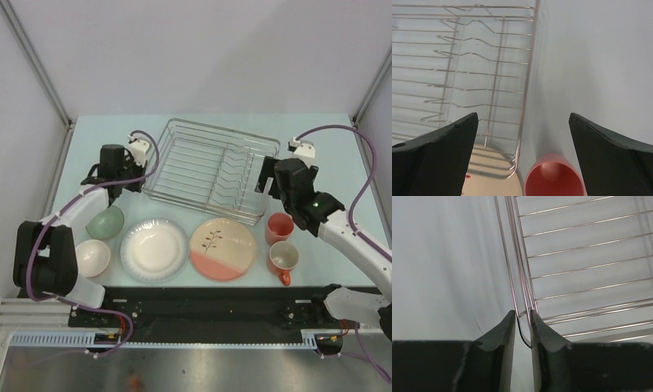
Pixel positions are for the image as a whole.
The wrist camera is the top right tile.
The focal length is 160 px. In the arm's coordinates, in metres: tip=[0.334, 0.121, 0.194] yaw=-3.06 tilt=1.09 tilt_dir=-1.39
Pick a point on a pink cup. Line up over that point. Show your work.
Pink cup: at (555, 180)
Going straight down, the gripper lands at: (539, 119)
Error right in the image ≈ 0.027 m
Error up in the image ≈ -0.113 m
Image right, in the arm's axes = (cos(yaw), sin(yaw)) = (cos(-3.06), sin(-3.06)) = (-0.997, -0.082)
Image up, in the arm's axes = (-sin(yaw), cos(yaw)) = (0.082, -0.997)
Move = error right · image right + error up · image up = 0.027 · (-0.997, -0.082) + (-0.113) · (0.082, -0.997) = (-0.036, 0.110) m
Goal = tip + move = (0.334, 0.121) + (-0.036, 0.110) = (0.298, 0.231) m
Length of the move = √((-0.036)² + 0.110²) = 0.116 m
Already lined up (within 0.02 m)? 0.116 ≥ 0.02, so no
